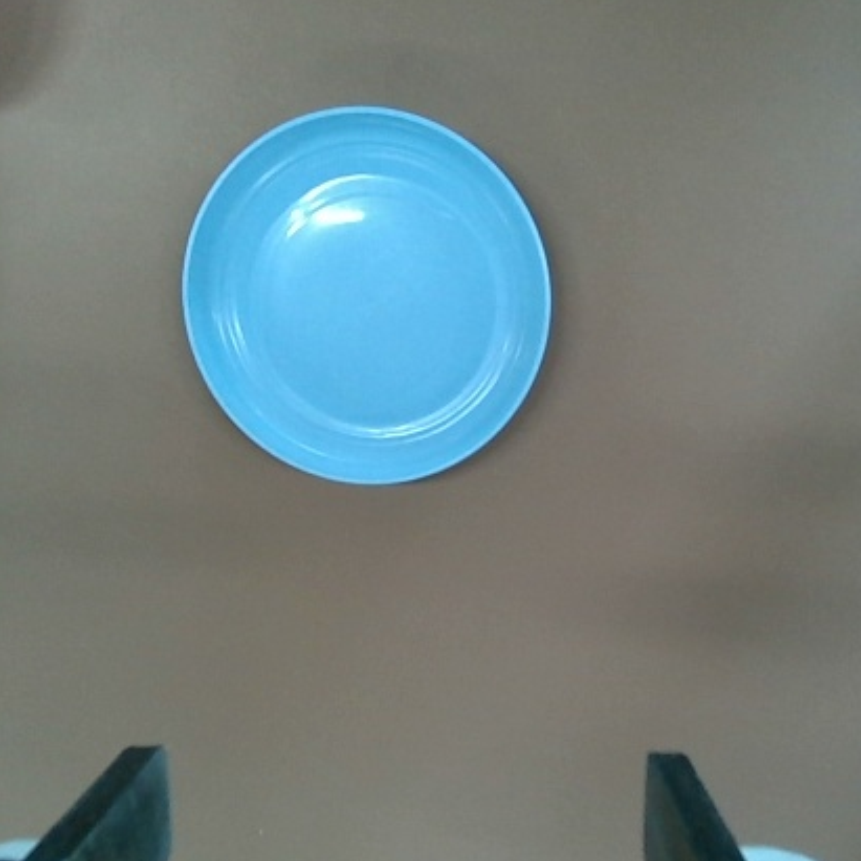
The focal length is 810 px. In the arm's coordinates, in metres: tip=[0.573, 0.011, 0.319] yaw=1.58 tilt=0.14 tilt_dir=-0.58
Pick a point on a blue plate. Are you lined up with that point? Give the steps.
Blue plate: at (367, 283)
Spot straight below the gripper: (487, 451)
Error right in the image ≈ -0.065 m
Error up in the image ≈ 0.097 m
Image right, in the arm's axes = (cos(yaw), sin(yaw)) = (cos(1.58), sin(1.58)) = (-0.009, 1.000)
Image up, in the arm's axes = (-sin(yaw), cos(yaw)) = (-1.000, -0.009)
Move = error right × image right + error up × image up = -0.065 × (-0.009, 1.000) + 0.097 × (-1.000, -0.009) = (-0.096, -0.066) m
Target = tip + move = (0.573, 0.011) + (-0.096, -0.066) = (0.477, -0.055) m
Length of the move = √((-0.096)² + (-0.066)²) = 0.116 m
Lined up (within 0.02 m)? 0.116 ≥ 0.02, so no
